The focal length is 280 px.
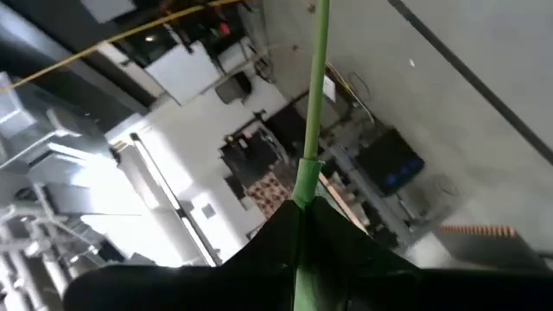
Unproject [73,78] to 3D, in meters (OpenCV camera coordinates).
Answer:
(-2.607, -1.013, 3.503)

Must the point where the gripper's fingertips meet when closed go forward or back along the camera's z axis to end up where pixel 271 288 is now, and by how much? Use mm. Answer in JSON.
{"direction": "back", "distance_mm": 74}

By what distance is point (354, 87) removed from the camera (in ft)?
9.70

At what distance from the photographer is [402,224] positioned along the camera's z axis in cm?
291.2

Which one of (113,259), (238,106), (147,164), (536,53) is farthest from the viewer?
(238,106)

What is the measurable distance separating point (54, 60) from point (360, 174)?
366.8 centimetres

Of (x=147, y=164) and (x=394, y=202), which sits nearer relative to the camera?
(x=394, y=202)

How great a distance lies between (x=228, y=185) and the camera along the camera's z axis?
5.10 meters

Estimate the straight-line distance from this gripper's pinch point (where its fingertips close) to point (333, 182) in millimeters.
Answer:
2903

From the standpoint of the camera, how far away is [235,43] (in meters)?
5.04

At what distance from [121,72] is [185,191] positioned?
2160 millimetres

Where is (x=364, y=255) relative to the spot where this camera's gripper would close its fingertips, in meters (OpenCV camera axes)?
(0.008, 0.002, -0.049)

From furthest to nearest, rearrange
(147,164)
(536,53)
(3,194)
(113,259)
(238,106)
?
(238,106) > (147,164) > (113,259) > (3,194) > (536,53)

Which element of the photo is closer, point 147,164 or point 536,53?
point 536,53

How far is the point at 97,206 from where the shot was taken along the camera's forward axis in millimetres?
2970

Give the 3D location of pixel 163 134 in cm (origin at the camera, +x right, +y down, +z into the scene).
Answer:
(-210.1, -43.5, 508.3)

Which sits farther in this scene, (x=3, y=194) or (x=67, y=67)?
(x=67, y=67)

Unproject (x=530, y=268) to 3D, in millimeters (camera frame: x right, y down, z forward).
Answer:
(2159, 947, 2386)

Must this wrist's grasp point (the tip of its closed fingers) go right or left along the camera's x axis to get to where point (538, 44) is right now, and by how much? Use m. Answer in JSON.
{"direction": "right", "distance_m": 1.133}

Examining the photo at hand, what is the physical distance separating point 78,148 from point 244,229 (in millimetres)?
2823

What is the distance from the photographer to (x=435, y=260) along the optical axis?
4138mm

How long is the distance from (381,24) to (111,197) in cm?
336.4

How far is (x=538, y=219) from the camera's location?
192.2 cm

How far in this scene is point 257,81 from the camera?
551.4 centimetres

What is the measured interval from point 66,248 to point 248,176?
185.1 centimetres

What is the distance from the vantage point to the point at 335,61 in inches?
115.94

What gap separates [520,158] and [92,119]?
497.2 centimetres
